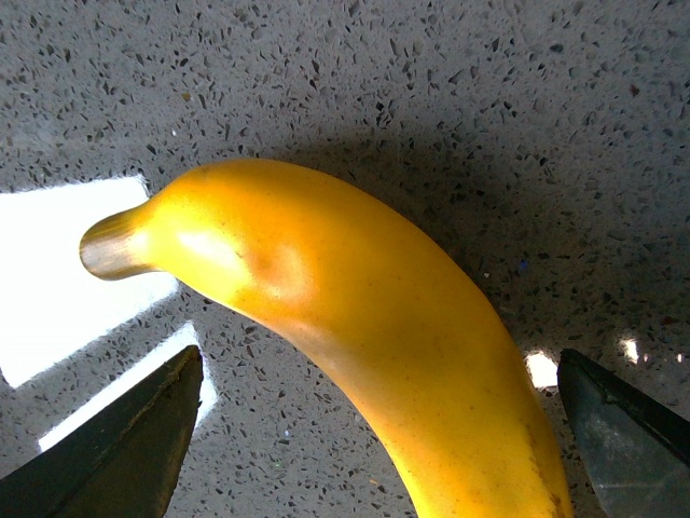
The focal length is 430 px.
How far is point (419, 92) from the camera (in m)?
0.106
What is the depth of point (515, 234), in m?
0.113
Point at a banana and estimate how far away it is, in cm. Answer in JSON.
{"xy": [278, 242], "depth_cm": 8.5}
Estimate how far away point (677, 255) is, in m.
0.107
